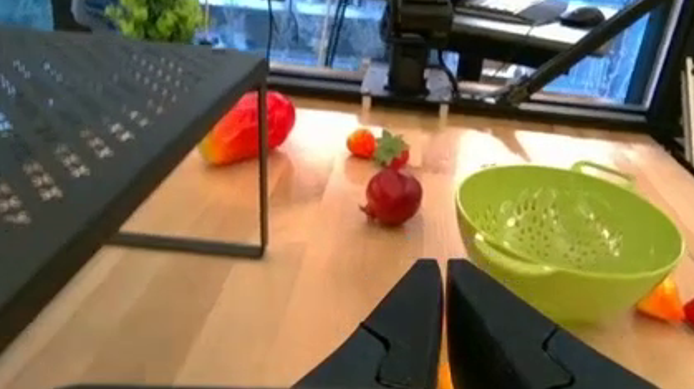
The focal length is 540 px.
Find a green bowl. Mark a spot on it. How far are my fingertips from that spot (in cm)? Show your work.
Where the fingertips would meet: at (438, 283), depth ≈ 11.0 cm
Green bowl: at (568, 232), depth ≈ 39.7 cm
Forward = object depth − fingertip depth = 39.7 − 11.0 = 28.7 cm
Right of the fingertips ≈ 12.4 cm
Down from the fingertips ≈ 1.3 cm
Distance = √(forward² + right² + down²) = √(28.7² + 12.4² + 1.3²) = 31.3 cm
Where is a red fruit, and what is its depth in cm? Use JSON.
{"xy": [391, 196], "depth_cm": 44.8}
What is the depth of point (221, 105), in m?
0.26
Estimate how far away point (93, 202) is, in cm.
16.2
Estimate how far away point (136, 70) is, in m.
0.28
